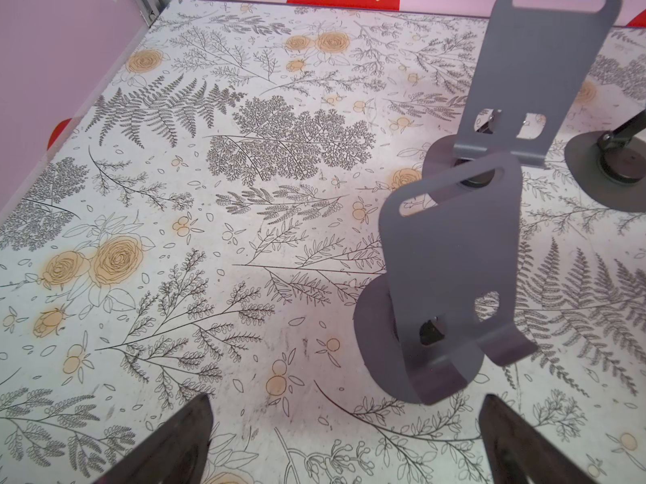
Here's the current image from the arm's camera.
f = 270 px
Distance from the claw tips to the grey sheet-metal stand at pixel [424, 340] is estimated at 0.048 m.
